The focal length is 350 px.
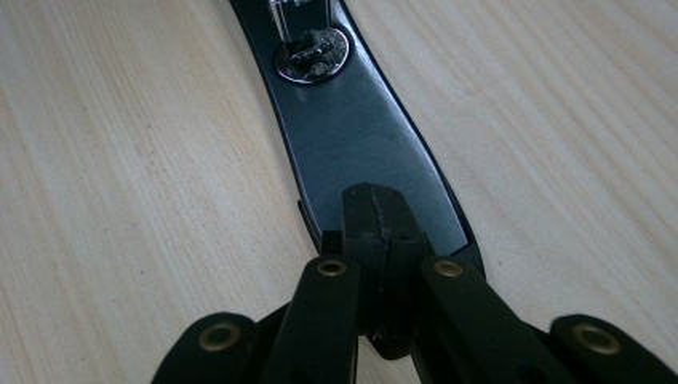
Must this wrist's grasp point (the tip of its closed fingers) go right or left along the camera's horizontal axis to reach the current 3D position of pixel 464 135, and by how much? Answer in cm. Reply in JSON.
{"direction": "right", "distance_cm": 3.9}

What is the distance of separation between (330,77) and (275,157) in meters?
0.036

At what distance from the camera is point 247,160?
0.441 feet

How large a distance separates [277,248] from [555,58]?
0.433 ft

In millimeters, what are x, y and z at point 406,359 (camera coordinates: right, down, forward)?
(21, 50, 104)

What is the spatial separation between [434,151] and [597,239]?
6.6cm

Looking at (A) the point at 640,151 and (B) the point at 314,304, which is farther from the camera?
(A) the point at 640,151

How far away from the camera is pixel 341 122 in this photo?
12.2 centimetres

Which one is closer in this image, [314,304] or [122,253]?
[314,304]

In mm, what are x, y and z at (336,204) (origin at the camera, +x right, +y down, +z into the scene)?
(-1, 3, 95)

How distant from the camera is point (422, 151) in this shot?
0.117 meters

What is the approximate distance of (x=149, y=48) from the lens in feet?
0.477

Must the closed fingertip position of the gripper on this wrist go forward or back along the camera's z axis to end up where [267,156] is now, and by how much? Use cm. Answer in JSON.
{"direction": "forward", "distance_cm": 2.2}

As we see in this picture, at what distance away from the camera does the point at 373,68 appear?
0.125 meters

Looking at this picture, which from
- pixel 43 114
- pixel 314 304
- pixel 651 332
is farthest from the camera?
pixel 43 114

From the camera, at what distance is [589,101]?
13.3 centimetres

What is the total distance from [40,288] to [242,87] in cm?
10.7

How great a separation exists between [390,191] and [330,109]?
0.043 meters

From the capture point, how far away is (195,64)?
14.3cm

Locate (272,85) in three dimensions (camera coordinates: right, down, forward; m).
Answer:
(-0.024, -0.039, 0.127)

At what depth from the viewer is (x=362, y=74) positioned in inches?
4.91

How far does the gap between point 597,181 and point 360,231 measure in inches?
4.07

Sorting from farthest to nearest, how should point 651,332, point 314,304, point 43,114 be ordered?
point 43,114 → point 651,332 → point 314,304

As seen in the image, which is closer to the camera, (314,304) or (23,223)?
(314,304)

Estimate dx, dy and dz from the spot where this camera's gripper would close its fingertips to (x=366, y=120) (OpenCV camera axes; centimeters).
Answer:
(0.1, -3.1, 0.9)

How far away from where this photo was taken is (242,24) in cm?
13.3

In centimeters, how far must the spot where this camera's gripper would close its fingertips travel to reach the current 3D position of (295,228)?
3.1
